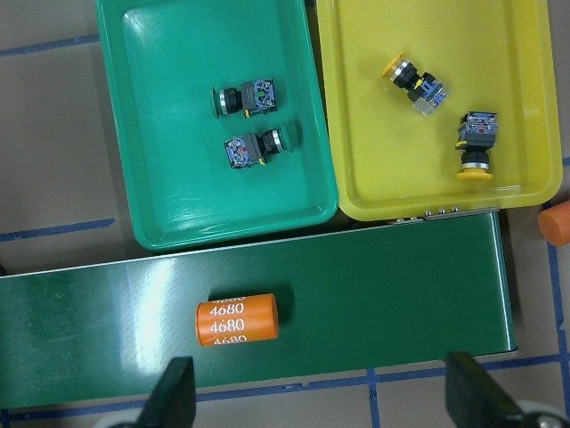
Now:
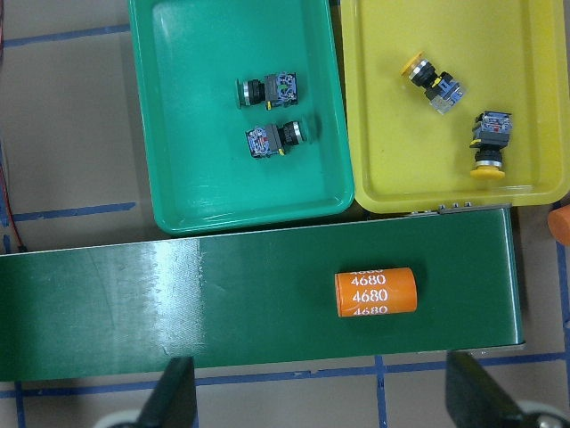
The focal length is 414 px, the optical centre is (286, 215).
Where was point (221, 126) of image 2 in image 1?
[199, 136]
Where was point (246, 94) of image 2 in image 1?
[222, 103]
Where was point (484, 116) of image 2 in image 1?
[468, 116]
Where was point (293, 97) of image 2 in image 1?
[271, 104]
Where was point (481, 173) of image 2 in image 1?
[467, 175]
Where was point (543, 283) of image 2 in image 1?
[535, 285]
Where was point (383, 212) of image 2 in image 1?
[369, 220]
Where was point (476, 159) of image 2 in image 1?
[463, 161]
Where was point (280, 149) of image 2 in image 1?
[260, 159]
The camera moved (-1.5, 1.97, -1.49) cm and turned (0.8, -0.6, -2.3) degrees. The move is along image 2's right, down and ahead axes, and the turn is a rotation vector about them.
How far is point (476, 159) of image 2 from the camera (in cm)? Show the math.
Same point in image 1: (463, 161)
Lens distortion: small
Without the rotation = (463, 161) rotated by (-0.8, 0.6, 2.3) degrees = (470, 174)
Disparity in y = 174 − 159 = 15 px
Pixels from centre = 174 − 215 = -41 px
Depth = (focal length × move down − pixels from centre × move ahead) ÷ disparity = (414 × 1.97 − (-41) × (-1.49)) ÷ 15 = (815.58 − 61.09) ÷ 15 = 754.49 ÷ 15 = 50.3 cm
